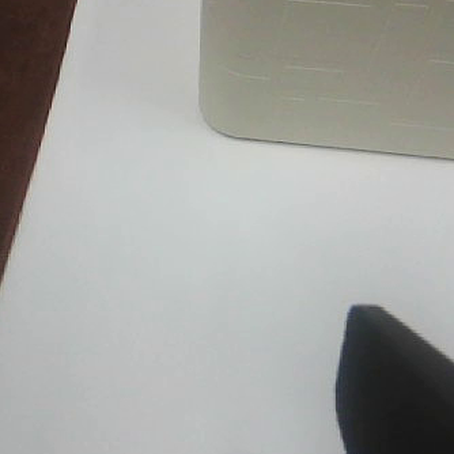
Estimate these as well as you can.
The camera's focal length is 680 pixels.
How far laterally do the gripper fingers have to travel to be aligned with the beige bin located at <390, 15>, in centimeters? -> Should be 12.3 cm to the right.
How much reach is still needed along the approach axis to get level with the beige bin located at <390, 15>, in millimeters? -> About 258 mm, forward only.
